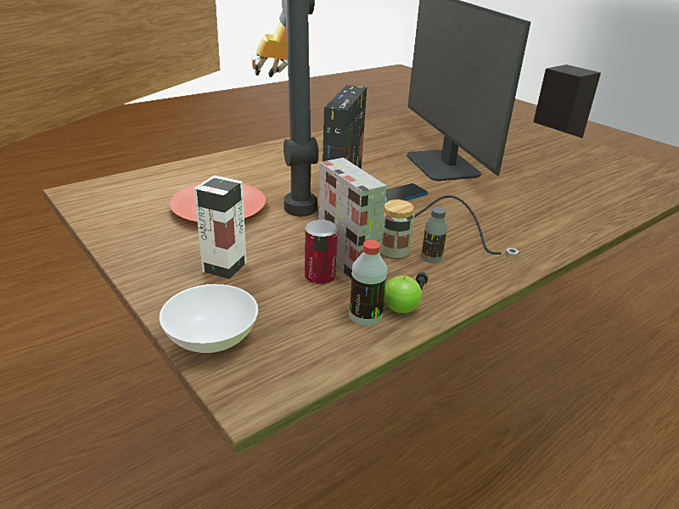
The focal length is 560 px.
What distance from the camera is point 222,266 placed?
115.1 cm

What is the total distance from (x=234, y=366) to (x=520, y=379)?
5.480ft

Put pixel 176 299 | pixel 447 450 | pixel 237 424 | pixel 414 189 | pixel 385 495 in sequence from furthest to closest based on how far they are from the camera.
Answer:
pixel 447 450, pixel 385 495, pixel 414 189, pixel 176 299, pixel 237 424

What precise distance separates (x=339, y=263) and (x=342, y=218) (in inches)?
4.30

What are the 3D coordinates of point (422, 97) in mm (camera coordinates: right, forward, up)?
(271, 1824, 515)

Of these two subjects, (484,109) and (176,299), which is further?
(484,109)

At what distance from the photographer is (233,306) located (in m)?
1.04

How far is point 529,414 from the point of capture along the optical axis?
2134mm

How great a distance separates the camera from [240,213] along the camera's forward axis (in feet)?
3.74

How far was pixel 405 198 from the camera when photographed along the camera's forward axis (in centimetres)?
151.7

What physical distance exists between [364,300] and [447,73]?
0.92 meters

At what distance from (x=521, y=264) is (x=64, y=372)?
72.35 inches

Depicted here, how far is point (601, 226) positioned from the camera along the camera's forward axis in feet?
4.74

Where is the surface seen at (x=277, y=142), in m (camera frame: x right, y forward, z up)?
(-0.208, 1.859, 0.372)

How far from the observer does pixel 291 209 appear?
140.7 centimetres

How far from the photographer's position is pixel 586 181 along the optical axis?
66.50 inches

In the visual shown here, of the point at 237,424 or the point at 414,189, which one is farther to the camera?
the point at 414,189
